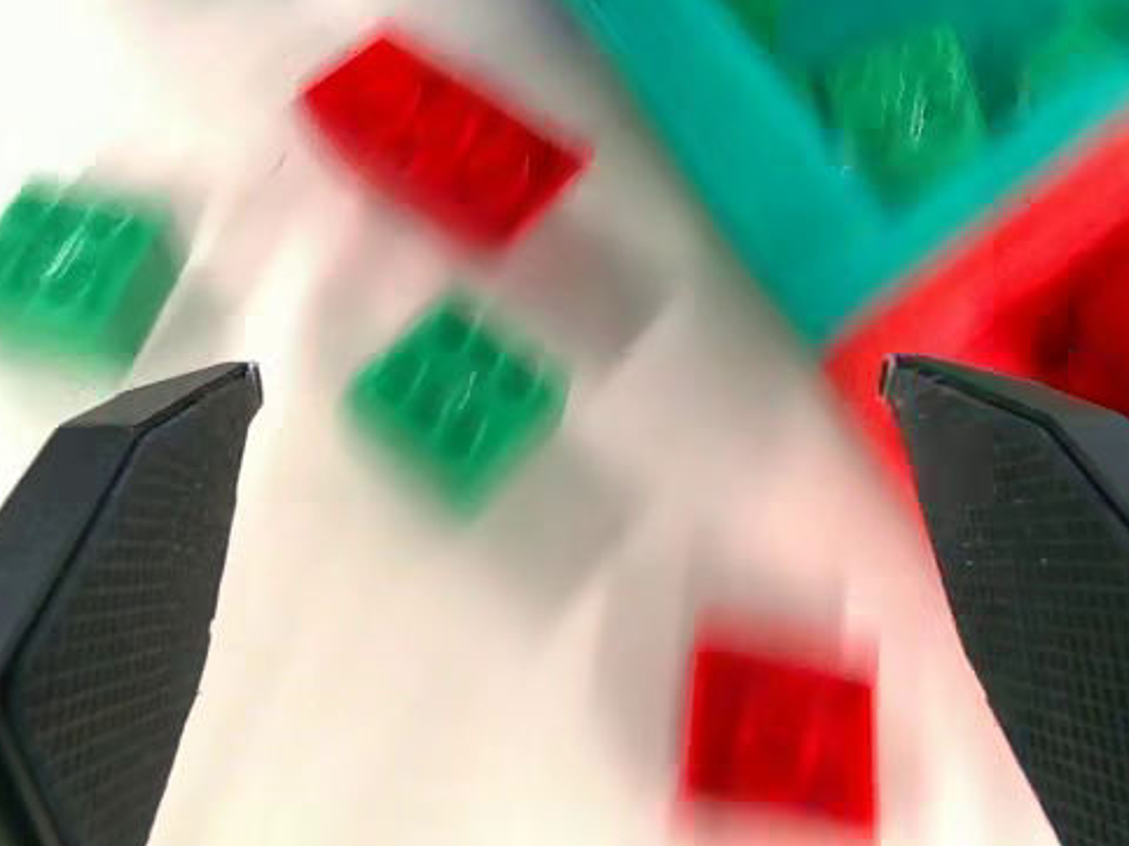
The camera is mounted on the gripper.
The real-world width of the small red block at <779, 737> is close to 33 millimetres.
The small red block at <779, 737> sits 161 millimetres from the camera.
